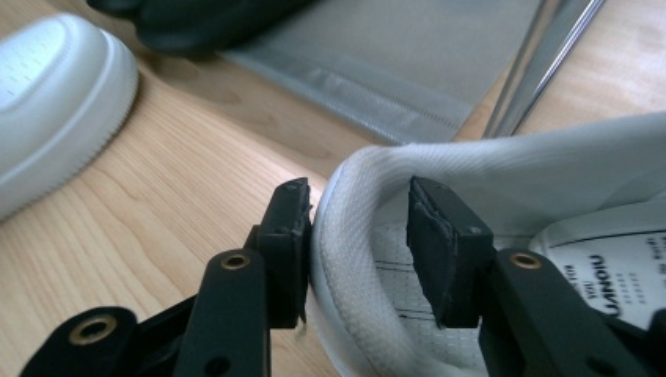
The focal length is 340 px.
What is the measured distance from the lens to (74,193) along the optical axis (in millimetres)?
235

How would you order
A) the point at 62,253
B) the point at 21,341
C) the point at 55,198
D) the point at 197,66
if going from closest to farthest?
the point at 21,341
the point at 62,253
the point at 55,198
the point at 197,66

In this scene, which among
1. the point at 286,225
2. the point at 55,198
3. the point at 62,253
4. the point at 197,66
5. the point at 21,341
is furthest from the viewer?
the point at 197,66

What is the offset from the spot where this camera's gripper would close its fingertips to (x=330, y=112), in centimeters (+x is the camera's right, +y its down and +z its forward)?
(-1.0, -5.6, 10.8)

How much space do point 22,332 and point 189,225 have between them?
0.362ft

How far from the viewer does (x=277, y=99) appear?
23.7cm

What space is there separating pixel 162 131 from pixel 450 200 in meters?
0.224

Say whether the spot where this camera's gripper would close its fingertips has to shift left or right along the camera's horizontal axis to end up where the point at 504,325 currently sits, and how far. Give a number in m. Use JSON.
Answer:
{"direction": "right", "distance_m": 0.025}

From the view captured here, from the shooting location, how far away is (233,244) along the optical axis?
0.639 feet

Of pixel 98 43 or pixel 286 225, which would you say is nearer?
pixel 286 225

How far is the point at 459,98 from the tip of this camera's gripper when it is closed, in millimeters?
130

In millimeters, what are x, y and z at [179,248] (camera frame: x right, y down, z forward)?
(-89, 36, 200)

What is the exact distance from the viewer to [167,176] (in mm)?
226

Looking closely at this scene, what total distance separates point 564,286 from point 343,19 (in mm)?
243

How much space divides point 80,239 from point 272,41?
188mm

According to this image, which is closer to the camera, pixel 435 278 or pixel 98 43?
pixel 435 278

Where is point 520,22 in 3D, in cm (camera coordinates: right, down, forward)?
(12.4, -10.9, 22.3)

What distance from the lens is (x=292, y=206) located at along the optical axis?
0.282ft

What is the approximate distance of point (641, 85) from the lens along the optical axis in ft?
0.630

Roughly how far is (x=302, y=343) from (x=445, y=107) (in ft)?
0.502

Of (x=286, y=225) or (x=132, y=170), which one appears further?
(x=132, y=170)

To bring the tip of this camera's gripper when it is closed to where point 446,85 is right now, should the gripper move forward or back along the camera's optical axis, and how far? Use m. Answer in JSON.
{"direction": "forward", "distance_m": 0.099}

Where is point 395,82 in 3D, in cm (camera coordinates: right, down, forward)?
(4.0, -6.8, 21.9)

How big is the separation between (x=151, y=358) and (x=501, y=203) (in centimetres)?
12.6

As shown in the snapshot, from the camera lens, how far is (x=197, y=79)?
263 millimetres

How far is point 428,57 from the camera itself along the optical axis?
0.733 ft

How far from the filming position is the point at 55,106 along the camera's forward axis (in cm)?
21.4
